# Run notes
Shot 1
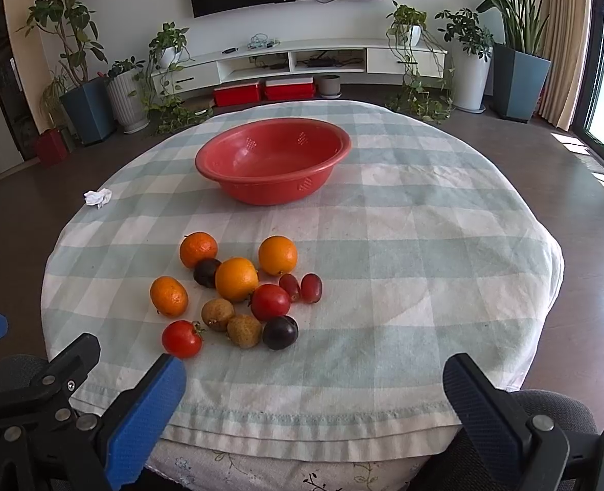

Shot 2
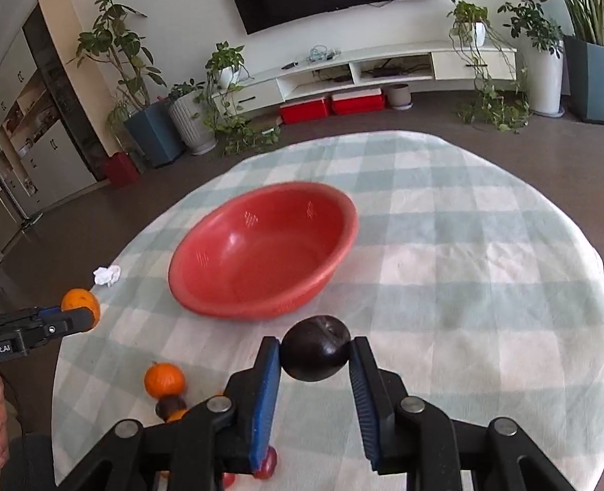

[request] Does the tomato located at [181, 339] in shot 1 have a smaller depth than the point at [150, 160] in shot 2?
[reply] Yes.
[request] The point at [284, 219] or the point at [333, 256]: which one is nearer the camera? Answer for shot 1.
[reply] The point at [333, 256].
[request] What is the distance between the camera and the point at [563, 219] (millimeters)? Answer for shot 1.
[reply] ~1026 mm.
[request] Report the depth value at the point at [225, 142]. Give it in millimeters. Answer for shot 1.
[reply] ~423 mm.
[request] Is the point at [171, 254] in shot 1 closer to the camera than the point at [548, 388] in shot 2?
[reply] No.
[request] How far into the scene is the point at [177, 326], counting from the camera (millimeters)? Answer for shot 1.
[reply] ~233 mm.
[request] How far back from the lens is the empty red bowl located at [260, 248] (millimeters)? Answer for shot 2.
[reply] ~377 mm.
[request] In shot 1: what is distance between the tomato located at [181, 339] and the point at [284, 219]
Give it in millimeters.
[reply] ~184 mm.
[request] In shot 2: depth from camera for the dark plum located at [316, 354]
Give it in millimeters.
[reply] ~109 mm.
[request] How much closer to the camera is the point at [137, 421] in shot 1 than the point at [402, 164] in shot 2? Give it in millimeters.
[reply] 368 mm.
